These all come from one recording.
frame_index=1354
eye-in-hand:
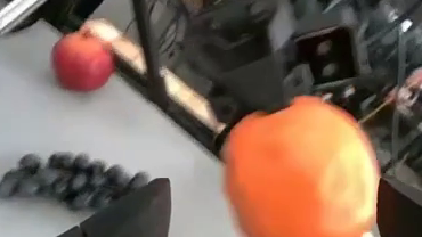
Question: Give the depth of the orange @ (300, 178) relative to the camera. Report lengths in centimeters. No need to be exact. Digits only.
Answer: 14

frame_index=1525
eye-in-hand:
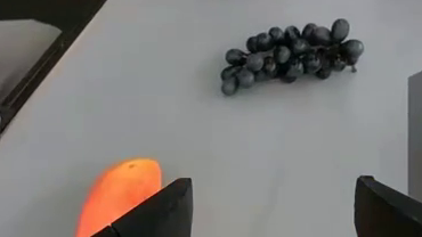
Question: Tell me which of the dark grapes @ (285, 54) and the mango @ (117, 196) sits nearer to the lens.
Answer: mango

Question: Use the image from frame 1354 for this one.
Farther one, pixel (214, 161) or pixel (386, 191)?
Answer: pixel (214, 161)

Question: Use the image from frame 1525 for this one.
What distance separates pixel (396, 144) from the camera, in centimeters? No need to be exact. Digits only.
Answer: 34

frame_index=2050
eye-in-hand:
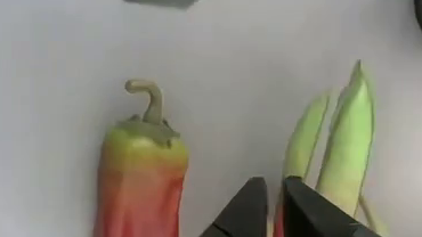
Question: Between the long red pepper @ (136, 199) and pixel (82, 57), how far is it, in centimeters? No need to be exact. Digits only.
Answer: 7

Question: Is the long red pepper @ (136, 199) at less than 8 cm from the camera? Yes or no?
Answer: No

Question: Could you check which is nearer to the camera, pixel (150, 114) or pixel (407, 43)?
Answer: pixel (150, 114)

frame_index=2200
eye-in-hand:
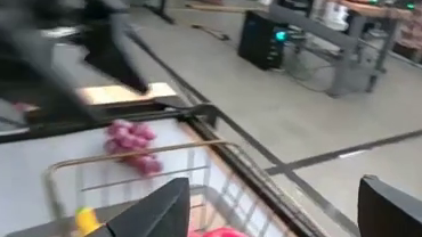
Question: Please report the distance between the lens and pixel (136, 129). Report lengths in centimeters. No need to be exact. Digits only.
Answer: 60

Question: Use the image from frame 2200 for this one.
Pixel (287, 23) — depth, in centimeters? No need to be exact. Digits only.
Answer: 347

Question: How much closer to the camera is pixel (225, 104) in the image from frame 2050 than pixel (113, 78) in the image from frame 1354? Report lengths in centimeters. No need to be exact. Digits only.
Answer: 44

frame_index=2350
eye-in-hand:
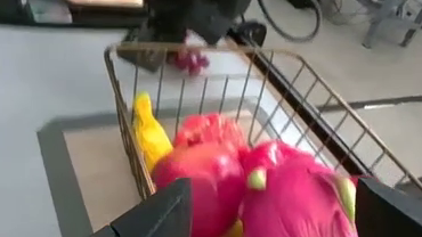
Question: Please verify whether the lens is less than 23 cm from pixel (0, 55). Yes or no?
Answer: No

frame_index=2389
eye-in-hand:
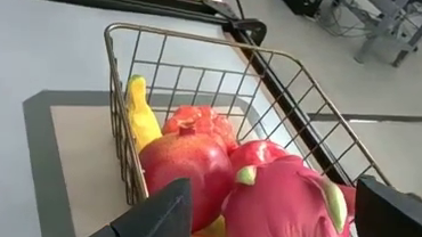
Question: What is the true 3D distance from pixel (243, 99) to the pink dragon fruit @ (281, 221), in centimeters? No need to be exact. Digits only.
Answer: 34

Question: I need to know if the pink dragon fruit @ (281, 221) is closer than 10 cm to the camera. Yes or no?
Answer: No

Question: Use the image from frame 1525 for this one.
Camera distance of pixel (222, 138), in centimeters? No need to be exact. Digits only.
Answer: 35

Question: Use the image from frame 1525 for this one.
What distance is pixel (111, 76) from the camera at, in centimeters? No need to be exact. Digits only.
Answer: 39

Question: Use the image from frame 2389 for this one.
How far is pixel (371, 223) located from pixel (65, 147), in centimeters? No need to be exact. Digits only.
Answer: 34

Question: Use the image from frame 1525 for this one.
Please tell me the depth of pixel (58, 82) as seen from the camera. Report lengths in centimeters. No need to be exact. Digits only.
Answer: 39

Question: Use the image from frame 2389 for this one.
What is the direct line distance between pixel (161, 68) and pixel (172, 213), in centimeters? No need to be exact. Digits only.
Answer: 46

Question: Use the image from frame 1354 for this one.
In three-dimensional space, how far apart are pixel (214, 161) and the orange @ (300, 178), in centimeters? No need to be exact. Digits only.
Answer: 49

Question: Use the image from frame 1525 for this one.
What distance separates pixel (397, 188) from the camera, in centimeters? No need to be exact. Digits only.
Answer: 31

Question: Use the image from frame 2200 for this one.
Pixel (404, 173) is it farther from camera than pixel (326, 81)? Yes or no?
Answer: No

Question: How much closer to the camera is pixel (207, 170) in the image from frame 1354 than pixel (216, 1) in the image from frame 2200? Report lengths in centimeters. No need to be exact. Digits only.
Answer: 461

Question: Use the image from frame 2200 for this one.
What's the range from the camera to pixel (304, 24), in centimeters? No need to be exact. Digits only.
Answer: 341

